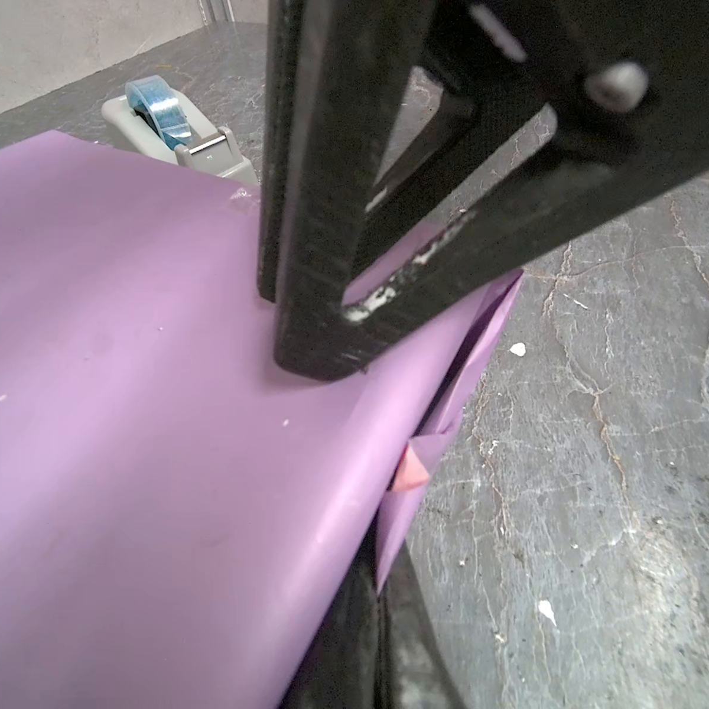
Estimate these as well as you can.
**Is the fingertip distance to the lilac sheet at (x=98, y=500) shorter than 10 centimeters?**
Yes

